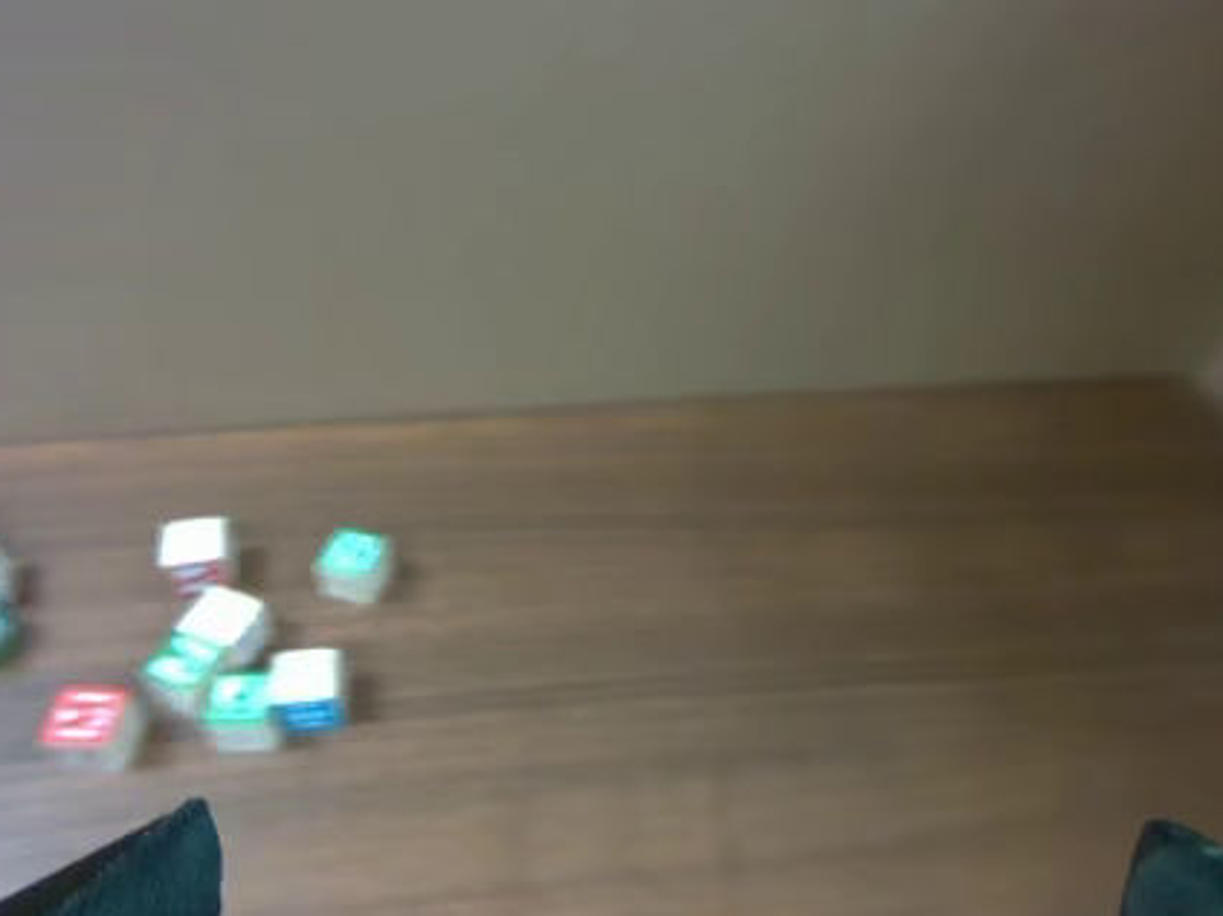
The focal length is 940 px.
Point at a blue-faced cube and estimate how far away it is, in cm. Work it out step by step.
Position in the image: (355, 555)
Edge pixels: (319, 557), (390, 574)
Apparent size = √((390 - 319)² + (574 - 557)²) = 73 px
Actual size ≈ 4.0 cm
Distance from the camera = focal length · actual size / apparent size = 940 · 4.0 / 73 = 51.5 cm
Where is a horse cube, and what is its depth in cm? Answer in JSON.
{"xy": [195, 537], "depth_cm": 53.2}
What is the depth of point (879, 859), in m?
0.481
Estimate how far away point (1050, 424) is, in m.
0.719
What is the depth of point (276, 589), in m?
0.552
